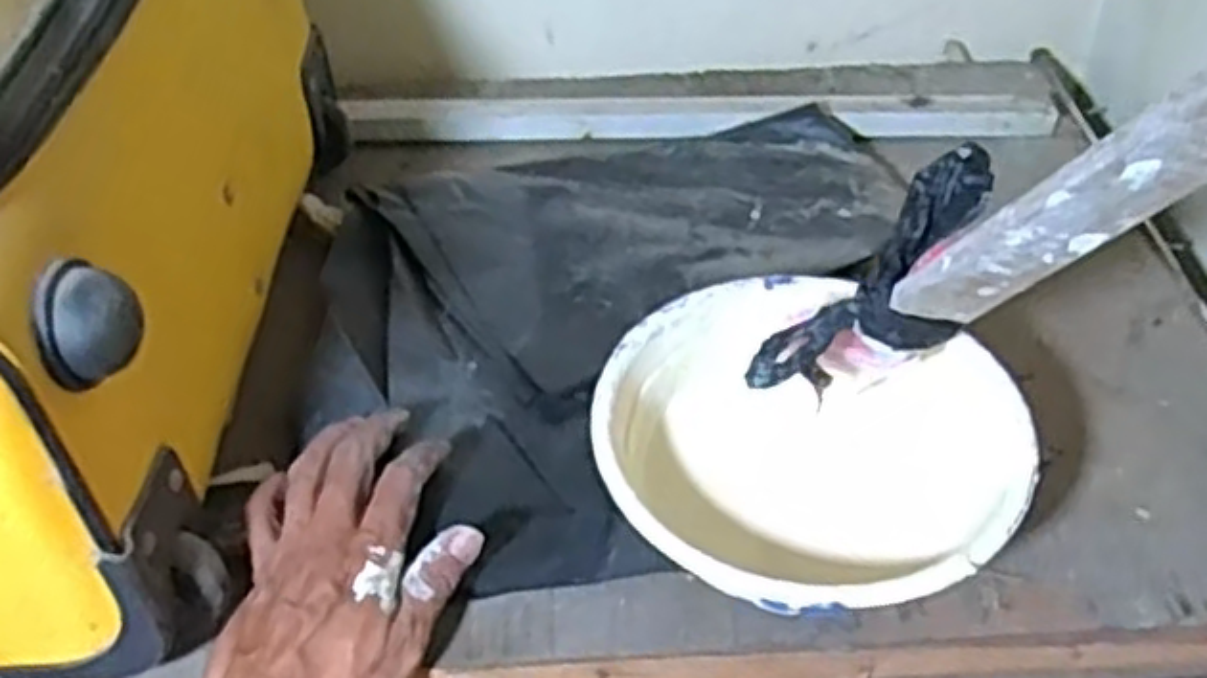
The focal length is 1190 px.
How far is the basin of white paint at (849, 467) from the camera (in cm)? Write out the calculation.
Edge pixels: (592, 445), (1039, 445)
Actual span ≈ 21.0 cm
Apparent span = 1039 - 592 = 447 px
Depth = focal length * actual span / apparent span = 1190 * 21.0 / 447 = 55.9 cm
